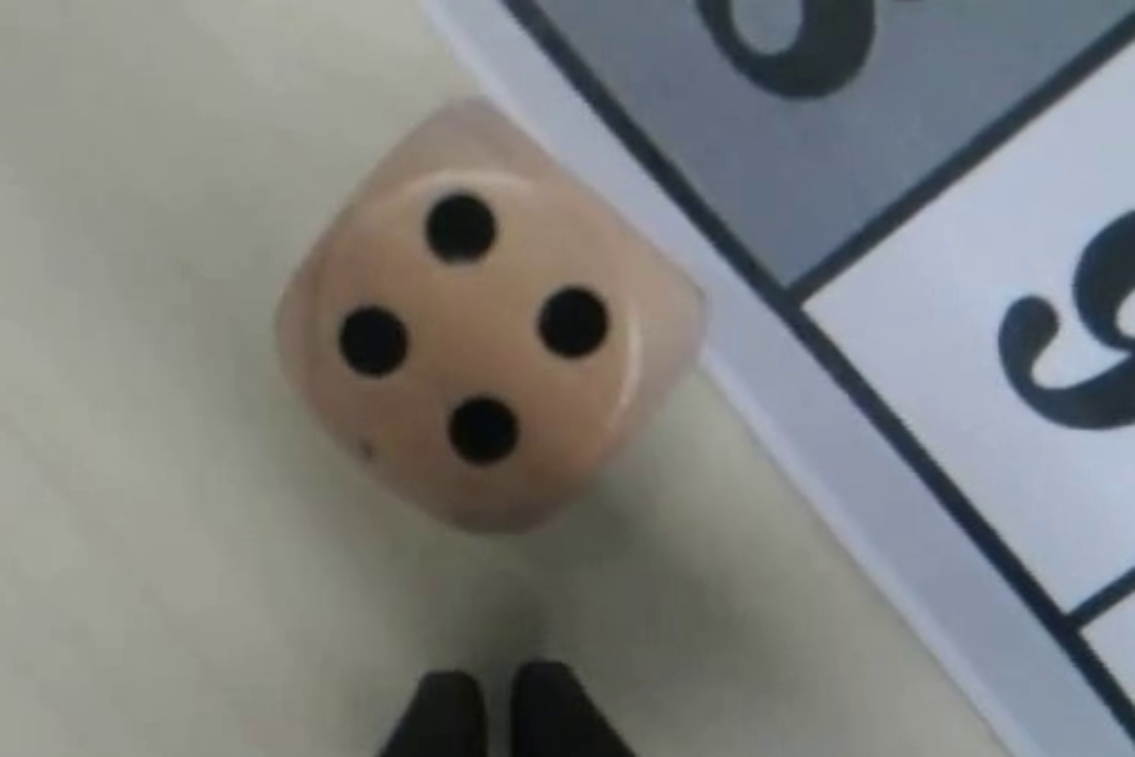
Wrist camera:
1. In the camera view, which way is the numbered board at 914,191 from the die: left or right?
Right.
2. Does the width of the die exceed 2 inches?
Nope.
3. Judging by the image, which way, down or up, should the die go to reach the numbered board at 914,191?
Up.
